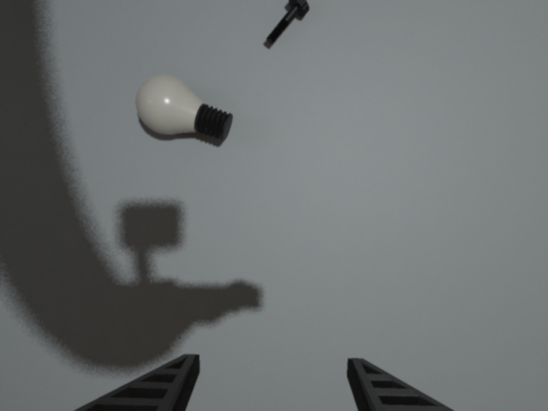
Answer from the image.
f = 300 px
(1) Horizontal alignment with the bolt requires moving which way, left or right? Tell me briefly.
Solution: Right, as far as I can tell.
(2) What lateral correction lines the TCP up with the bulb (centimeters)? Tell me briefly.
Solution: 7.9 cm left.
(3) what is distance of the bolt to the camera
(in centimeters) Answer in a sentence.
Solution: Its depth is about 26.8 cm.
(4) vertical gripper-frame offset to the bulb (centimeters)? Tell me briefly.
Solution: Around 11.6 cm up, I think.
